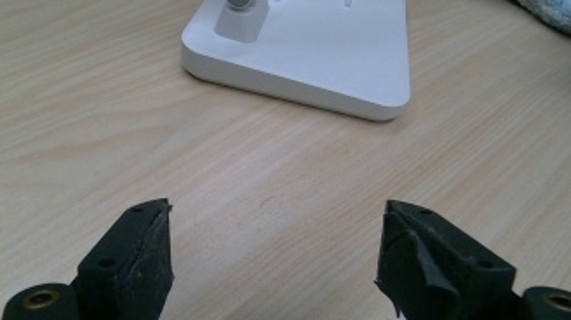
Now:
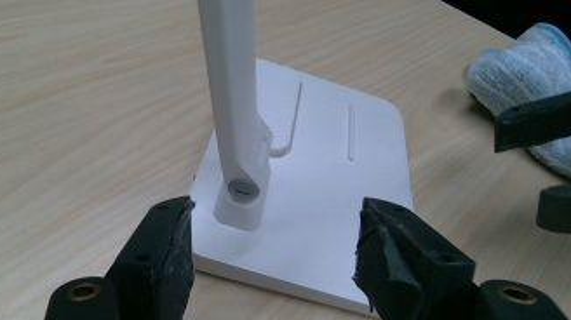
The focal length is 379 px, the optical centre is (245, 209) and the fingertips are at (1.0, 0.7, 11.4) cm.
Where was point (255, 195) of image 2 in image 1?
[251, 4]
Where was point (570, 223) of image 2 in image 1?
out of view
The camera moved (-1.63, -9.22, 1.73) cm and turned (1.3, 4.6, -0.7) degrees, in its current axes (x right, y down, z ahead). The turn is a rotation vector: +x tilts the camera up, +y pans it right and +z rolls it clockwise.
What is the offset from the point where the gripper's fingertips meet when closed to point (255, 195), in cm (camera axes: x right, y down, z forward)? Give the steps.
Same point in image 1: (251, 4)
Lens distortion: small
Corrected for the turn = (251, 4) rotated by (-1.3, -4.6, 0.7) degrees = (223, 15)
Disparity in y = 15 − 195 = -180 px
Pixels from centre = 15 − 209 = -194 px
Depth = (focal length × move down − pixels from centre × move ahead) ÷ disparity = (379 × (-9.22) − (-194) × 1.73) ÷ (-180) = (-3494.38 − (-335.62)) ÷ (-180) = -3158.76 ÷ (-180) = 17.5 cm
Right of the camera = (x − centre x) × depth ÷ focal length = (255 − 245) × 17.5 ÷ 379 = 0.5 cm
Down from the camera = (y − centre y) × depth ÷ focal length = (195 − 209) × 17.5 ÷ 379 = -0.6 cm
From the fingertips = (right, down, depth) − fingertips = (0.5, -0.6, 17.5) − (1.0, 0.7, 11.4) = (-0.5, -1.3, 6.1) cm
Would the fingertips close on that exact spot? no
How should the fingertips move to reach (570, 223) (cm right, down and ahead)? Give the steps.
Same point in image 1: out of view, so can't triangulate
Depth by eye ≈ 15.7 cm
Right of the camera = (x − centre x) × depth ÷ focal length = (570 − 245) × 15.7 ÷ 379 = 13.5 cm
Down from the camera = (y − centre y) × depth ÷ focal length = (223 − 209) × 15.7 ÷ 379 = 0.6 cm
From the fingertips = (right, down, depth) − fingertips = (13.5, 0.6, 15.7) − (1.0, 0.7, 11.4) = (12.5, -0.1, 4.3) cm
Would the fingertips close on that exact spot? no
